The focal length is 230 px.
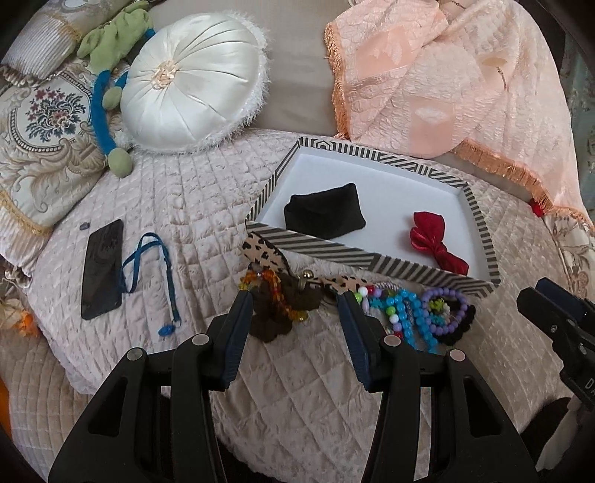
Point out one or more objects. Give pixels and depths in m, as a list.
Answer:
- black pouch (324, 212): 0.263 m
- red bow (435, 238): 0.259 m
- quilted bedspread (179, 208): 0.312 m
- striped tray (357, 256): 0.238 m
- brown scrunchie (277, 316): 0.187 m

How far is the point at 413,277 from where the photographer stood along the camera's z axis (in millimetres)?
236

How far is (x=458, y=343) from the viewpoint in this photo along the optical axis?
18.9 cm

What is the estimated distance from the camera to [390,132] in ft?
1.423

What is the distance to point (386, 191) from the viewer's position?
34.4cm

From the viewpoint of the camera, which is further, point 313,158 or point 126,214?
point 313,158

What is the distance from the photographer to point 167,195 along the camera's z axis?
0.327m

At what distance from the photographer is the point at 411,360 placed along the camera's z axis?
6.4 cm

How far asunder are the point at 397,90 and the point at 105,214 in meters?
0.632

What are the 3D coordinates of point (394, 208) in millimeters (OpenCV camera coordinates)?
(151, -54, 320)

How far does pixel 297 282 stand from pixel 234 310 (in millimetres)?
124

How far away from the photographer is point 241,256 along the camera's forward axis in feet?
0.874

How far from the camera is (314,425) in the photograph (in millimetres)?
153

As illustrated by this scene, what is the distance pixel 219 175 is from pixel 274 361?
0.309 m

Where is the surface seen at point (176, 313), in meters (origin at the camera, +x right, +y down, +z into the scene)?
(-0.122, 0.072, 0.207)

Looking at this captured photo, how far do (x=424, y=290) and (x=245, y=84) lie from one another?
0.458 m

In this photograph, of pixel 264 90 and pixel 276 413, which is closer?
pixel 276 413
